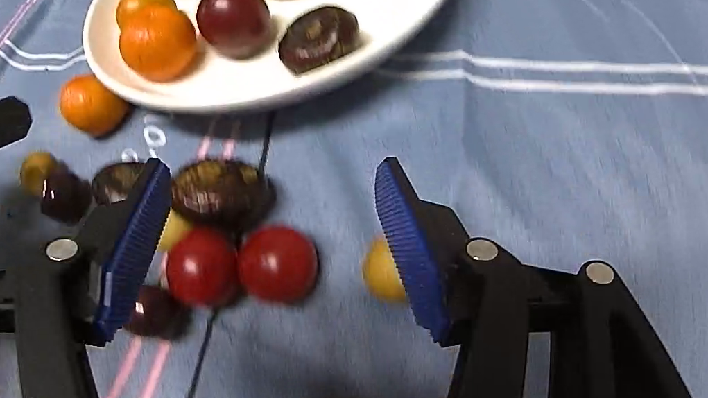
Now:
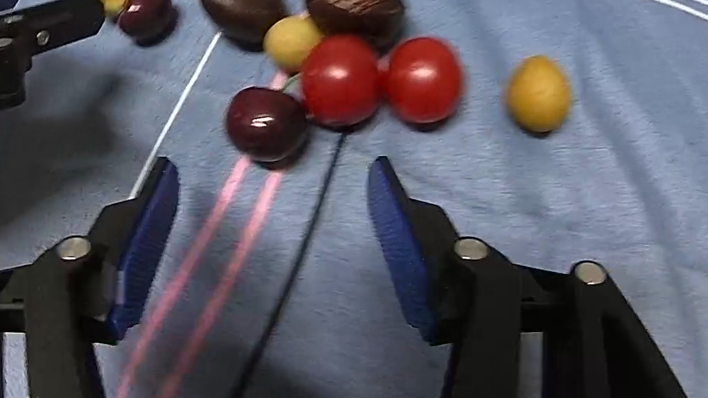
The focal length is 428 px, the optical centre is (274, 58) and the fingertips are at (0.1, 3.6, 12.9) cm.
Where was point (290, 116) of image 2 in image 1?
[165, 300]
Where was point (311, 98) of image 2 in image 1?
[175, 289]
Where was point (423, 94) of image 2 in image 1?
[273, 282]
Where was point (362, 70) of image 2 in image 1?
[216, 263]
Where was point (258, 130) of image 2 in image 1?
[138, 314]
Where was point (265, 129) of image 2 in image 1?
[143, 314]
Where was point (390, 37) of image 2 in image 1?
[251, 221]
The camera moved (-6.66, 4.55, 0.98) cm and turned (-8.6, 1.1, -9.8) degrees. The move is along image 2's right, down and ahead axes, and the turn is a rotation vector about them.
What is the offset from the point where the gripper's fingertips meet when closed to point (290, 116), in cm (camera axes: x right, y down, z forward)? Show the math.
In image 1: (165, 300)
Lens distortion: too large to triangulate
Depth by eye: about 14.1 cm
Right of the camera = (x - centre x) * depth / focal length = (290 - 274) * 14.1 / 428 = 0.5 cm
Down from the camera = (y - centre y) * depth / focal length = (116 - 58) * 14.1 / 428 = 1.9 cm
Offset = (right, down, depth) - fingertips = (0.5, 1.9, 14.1) - (0.1, 3.6, 12.9) = (0.4, -1.7, 1.2) cm
Between the fingers? no
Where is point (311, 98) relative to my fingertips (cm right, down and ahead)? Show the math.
In image 1: (175, 289)
Lens distortion: too large to triangulate
Depth by eye: about 14.4 cm
Right of the camera = (x - centre x) * depth / focal length = (311 - 274) * 14.4 / 428 = 1.2 cm
Down from the camera = (y - centre y) * depth / focal length = (98 - 58) * 14.4 / 428 = 1.3 cm
Offset = (right, down, depth) - fingertips = (1.2, 1.3, 14.4) - (0.1, 3.6, 12.9) = (1.1, -2.3, 1.5) cm
Between the fingers? no
